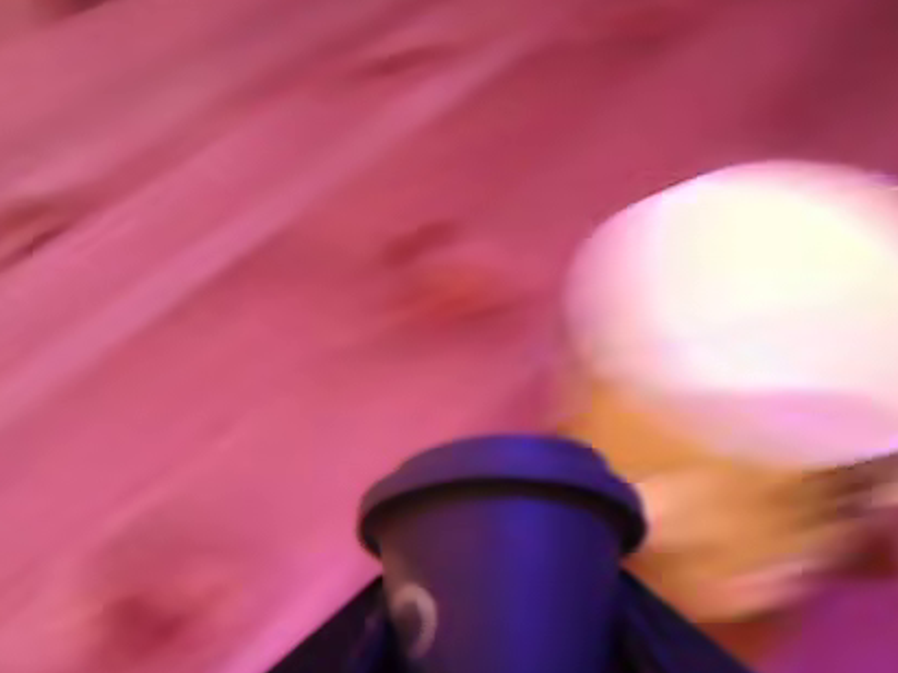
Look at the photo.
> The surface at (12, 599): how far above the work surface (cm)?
0.0 cm
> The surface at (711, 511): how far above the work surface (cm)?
5.1 cm
